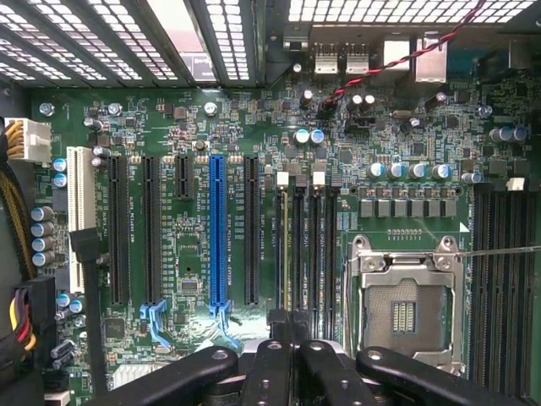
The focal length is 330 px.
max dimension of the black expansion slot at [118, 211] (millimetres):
90
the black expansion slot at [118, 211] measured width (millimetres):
12
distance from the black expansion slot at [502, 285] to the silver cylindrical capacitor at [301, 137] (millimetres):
159
